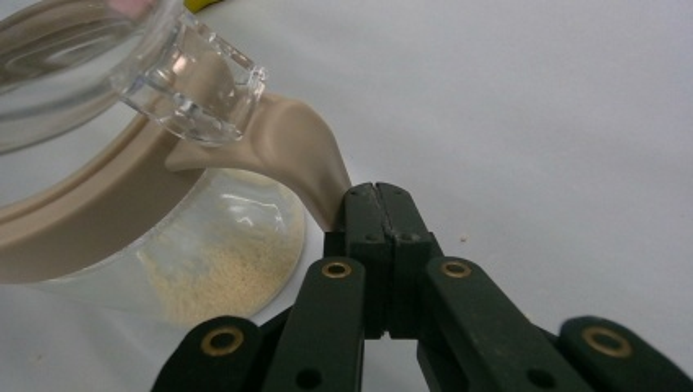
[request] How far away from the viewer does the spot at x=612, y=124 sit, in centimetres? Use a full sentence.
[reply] The depth of the spot at x=612, y=124 is 16 centimetres.
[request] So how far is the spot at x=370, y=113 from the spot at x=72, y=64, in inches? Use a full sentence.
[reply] The Euclidean distance from the spot at x=370, y=113 to the spot at x=72, y=64 measures 5 inches.
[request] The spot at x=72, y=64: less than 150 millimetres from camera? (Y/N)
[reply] Y
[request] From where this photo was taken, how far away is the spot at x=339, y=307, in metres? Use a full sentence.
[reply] The depth of the spot at x=339, y=307 is 0.06 metres.
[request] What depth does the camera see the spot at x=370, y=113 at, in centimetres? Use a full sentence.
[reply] The z-distance from the camera to the spot at x=370, y=113 is 18 centimetres.
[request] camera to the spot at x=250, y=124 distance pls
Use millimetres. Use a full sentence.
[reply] The camera is separated from the spot at x=250, y=124 by 69 millimetres.
